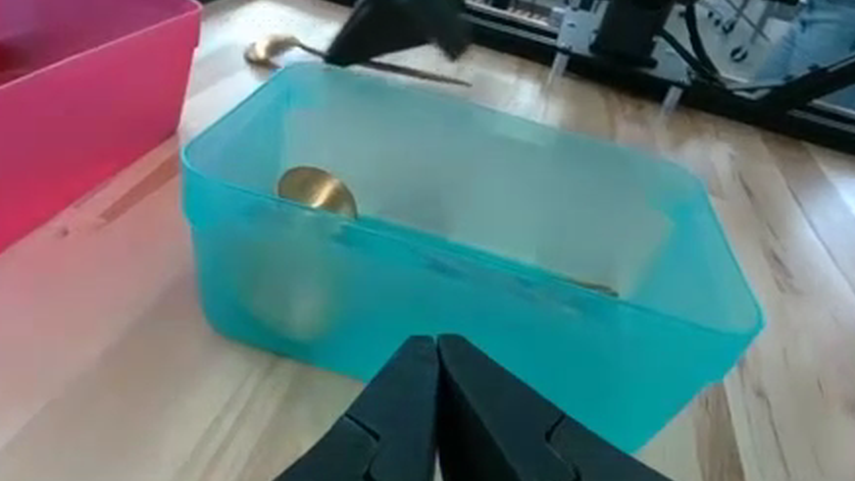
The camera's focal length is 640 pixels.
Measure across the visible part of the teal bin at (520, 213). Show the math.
Actual span ~ 16.9 cm
Opposite edges: (185, 173), (752, 338)
Span in the image = sqrt((752 - 185)**2 + (338 - 173)**2) = 591 px
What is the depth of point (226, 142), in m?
0.231
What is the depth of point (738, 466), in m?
0.229
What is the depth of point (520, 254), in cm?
31.3
